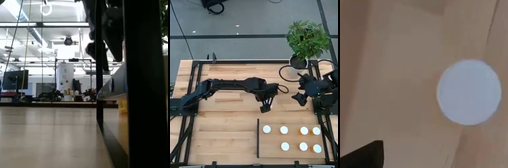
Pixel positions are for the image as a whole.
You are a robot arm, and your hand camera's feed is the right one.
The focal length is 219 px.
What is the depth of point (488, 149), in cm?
22.3
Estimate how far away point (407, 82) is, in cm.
20.8
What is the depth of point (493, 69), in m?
0.215
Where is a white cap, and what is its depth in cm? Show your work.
Pixel: (468, 92)
Edge pixels: (469, 59), (469, 125)
Apparent size = 125 - 59 = 66 px
Physical size ≈ 4.3 cm
Depth = focal length × physical size / apparent size = 219 × 4.3 / 66 = 14.3 cm
